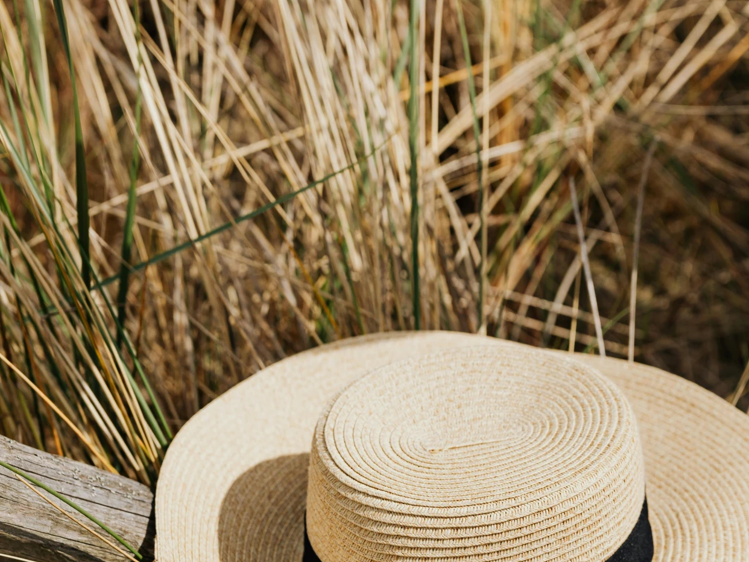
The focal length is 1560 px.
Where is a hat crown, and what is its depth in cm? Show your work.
Position in the image: (473, 475)
Opposite edges: (306, 509), (638, 447)
Size in pixels = √((638 - 306)² + (509 - 447)²) = 338 px
True size ≈ 18.0 cm
Distance = focal length · true size / size in pixels = 1560 · 18.0 / 338 = 83.1 cm
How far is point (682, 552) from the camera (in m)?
0.909
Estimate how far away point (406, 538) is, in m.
0.811
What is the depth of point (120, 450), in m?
1.020
